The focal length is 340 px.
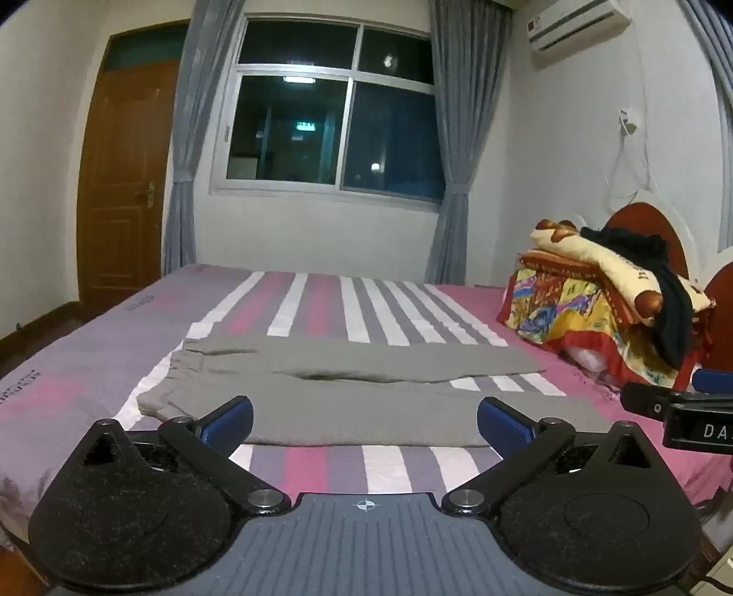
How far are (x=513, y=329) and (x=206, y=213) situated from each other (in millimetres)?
1883

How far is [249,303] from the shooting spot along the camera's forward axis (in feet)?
3.376

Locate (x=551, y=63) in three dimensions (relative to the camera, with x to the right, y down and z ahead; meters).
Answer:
(1.176, -1.643, 1.488)

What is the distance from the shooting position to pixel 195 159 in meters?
1.761

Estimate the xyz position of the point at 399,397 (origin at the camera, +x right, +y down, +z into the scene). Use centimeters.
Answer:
(5.4, 14.2, 59.4)

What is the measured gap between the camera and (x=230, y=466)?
0.069m

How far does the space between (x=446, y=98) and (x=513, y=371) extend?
204.3cm

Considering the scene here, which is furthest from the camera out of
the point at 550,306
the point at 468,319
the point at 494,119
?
the point at 494,119

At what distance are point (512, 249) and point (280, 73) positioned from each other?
2017 mm

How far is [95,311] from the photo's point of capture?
6.178ft

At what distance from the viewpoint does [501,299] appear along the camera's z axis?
149.6cm

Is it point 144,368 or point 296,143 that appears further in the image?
point 296,143

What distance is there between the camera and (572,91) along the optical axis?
137.4cm

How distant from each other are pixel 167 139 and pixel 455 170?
1933 mm

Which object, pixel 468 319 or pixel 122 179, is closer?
pixel 468 319

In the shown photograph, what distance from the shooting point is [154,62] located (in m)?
1.441

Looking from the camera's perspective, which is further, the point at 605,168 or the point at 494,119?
the point at 494,119

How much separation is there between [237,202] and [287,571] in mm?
2223

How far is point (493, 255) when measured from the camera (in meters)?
2.411

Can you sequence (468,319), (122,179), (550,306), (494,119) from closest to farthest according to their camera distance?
(550,306) → (468,319) → (122,179) → (494,119)

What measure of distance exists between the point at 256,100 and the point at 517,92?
6.149ft

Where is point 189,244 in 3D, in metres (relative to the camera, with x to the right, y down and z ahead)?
(-1.120, -0.458, 1.878)

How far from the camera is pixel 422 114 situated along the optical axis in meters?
2.086
